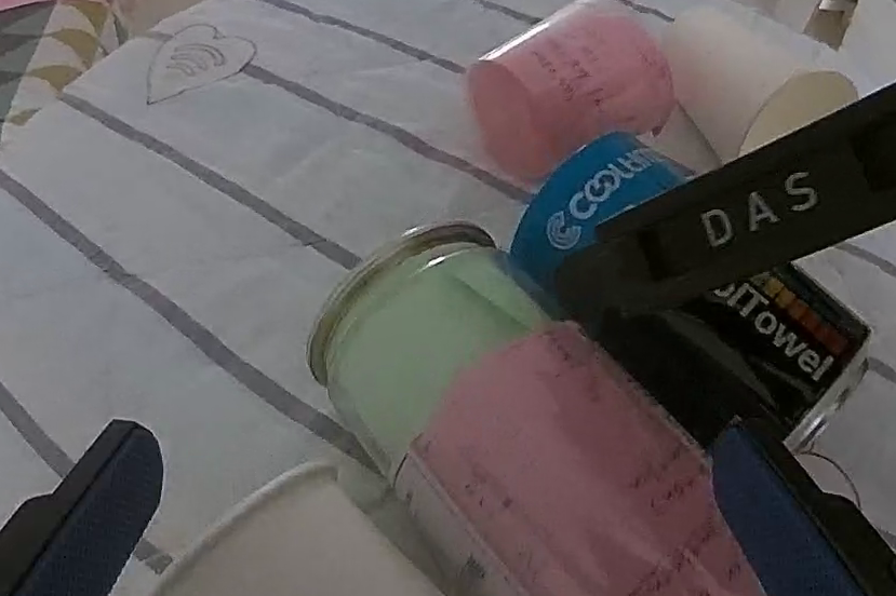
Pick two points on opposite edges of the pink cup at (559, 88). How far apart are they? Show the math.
Physical size ~ 8.3 cm
Edge pixels: (477, 122), (660, 48)
Size in the image = sqrt((660 - 477)**2 + (122 - 48)**2) = 197 px
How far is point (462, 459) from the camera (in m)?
0.146
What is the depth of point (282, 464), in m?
0.193
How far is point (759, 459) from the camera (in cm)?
8.9
